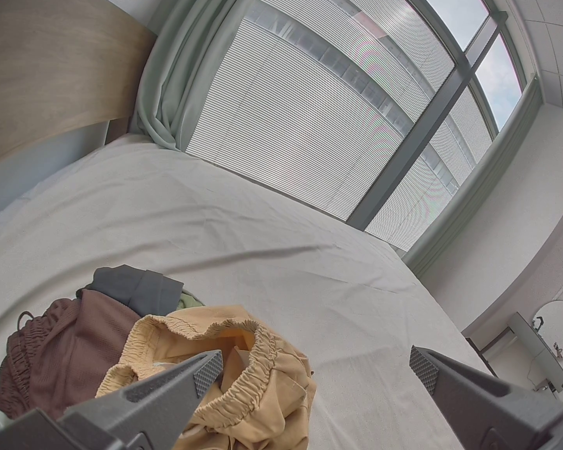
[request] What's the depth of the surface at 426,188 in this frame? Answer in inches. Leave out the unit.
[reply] 57.1
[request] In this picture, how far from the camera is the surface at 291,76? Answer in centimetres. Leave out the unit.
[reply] 97.9
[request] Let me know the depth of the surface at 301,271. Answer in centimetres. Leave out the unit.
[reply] 60.1
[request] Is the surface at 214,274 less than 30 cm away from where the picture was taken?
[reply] No
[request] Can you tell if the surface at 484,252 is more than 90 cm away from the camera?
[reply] Yes
